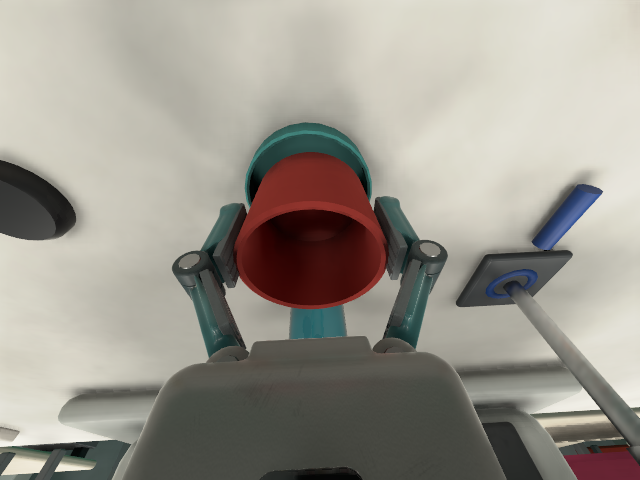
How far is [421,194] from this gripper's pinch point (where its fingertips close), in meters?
0.105

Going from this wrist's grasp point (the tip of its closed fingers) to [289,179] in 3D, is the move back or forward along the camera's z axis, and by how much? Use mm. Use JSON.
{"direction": "back", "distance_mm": 24}

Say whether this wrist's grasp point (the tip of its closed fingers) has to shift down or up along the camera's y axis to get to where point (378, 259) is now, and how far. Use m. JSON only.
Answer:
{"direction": "down", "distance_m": 0.021}

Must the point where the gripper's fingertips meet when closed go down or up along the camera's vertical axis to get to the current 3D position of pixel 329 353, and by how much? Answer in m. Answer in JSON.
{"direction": "down", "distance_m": 0.039}

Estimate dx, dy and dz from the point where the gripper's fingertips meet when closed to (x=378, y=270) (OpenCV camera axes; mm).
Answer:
(37, 27, -13)

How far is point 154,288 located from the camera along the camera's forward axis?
0.817 ft

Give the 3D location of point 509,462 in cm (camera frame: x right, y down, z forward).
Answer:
(30.8, 36.1, 36.7)

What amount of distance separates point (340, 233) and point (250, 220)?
0.306ft

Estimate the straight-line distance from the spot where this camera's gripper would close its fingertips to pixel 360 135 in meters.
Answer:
0.071

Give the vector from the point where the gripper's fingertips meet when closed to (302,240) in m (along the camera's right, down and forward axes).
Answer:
(-0.009, 0.010, 0.049)

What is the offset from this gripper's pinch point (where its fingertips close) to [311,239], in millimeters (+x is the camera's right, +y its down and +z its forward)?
(-2, 10, 49)

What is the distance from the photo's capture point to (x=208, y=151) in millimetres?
156

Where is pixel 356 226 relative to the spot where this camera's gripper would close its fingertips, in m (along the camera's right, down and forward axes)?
(0.032, 0.000, 0.029)

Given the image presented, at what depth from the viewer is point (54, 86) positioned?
0.129m

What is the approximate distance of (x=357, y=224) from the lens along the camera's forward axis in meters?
0.163

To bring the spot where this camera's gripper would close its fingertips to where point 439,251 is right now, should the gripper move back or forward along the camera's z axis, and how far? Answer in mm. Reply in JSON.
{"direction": "back", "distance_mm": 40}

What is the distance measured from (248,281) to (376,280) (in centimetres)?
7.1

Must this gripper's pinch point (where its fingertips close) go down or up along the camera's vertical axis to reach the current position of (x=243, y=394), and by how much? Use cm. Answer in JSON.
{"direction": "down", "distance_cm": 4.3}

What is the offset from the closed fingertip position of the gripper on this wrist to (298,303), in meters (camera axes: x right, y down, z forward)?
(-0.008, 0.050, 0.006)

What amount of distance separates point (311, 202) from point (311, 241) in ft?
0.310
